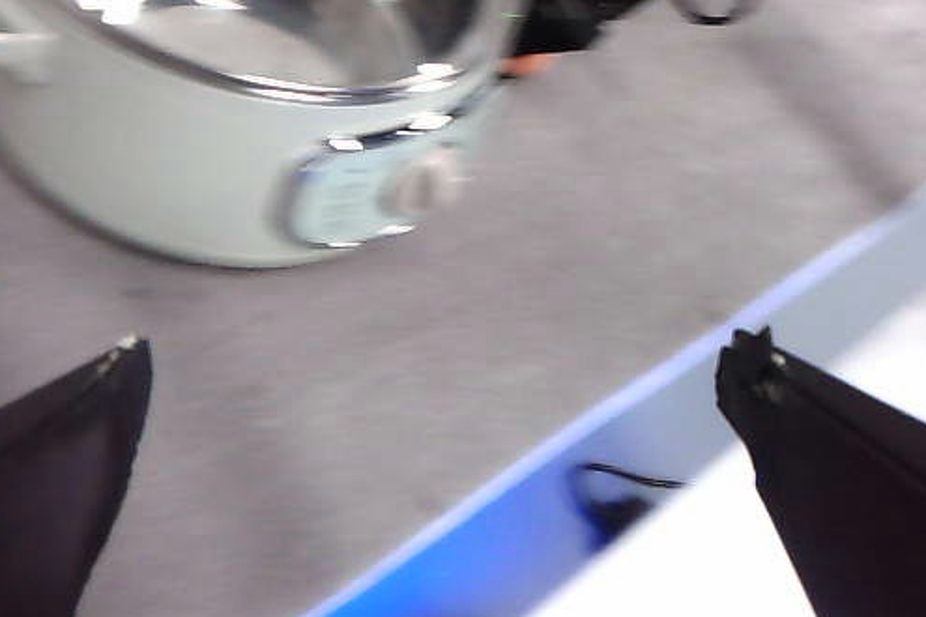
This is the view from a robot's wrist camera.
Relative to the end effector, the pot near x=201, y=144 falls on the left.
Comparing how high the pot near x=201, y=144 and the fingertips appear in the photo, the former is higher.
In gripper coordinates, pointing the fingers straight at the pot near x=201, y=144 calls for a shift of 3.5 inches left and 0.9 inches down.
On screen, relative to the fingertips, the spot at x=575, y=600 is lower.
